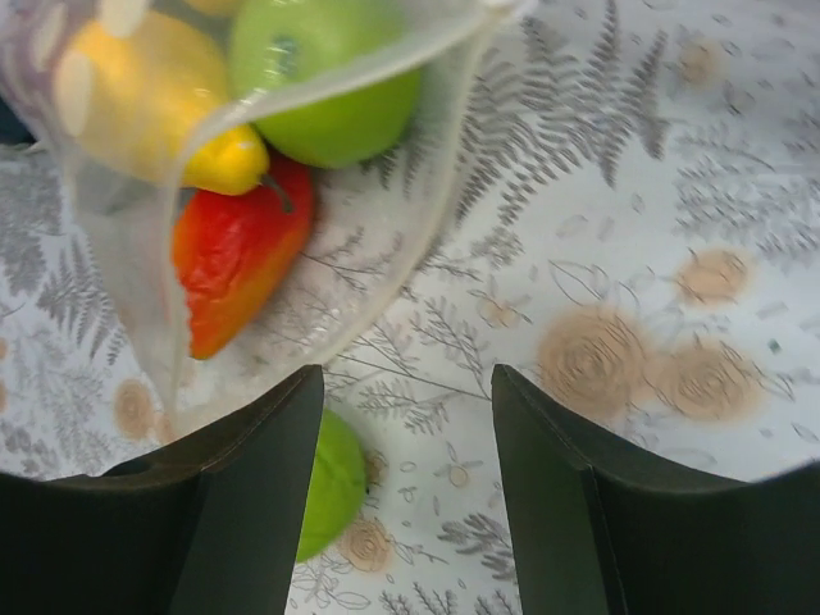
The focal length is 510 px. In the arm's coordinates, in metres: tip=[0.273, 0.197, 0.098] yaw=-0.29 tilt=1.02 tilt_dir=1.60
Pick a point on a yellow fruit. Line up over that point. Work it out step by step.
Yellow fruit: pixel (135, 92)
Where the gripper would land: (493, 368)
Offset right in the picture ≈ -0.106 m
Offset up in the picture ≈ 0.105 m
Picture right, in the arm's axes = (cos(yaw), sin(yaw)) = (cos(-0.29), sin(-0.29)) = (0.958, -0.286)
Picture up, in the arm's axes = (-sin(yaw), cos(yaw)) = (0.286, 0.958)
Move = offset right × picture right + offset up × picture up = -0.106 × (0.958, -0.286) + 0.105 × (0.286, 0.958) = (-0.072, 0.131) m
Target = tip + move = (0.273, 0.197) + (-0.072, 0.131) = (0.201, 0.328) m
Distance to move = √((-0.072)² + 0.131²) = 0.149 m
Lined up before the move (within 0.02 m)? 0.149 ≥ 0.02, so no
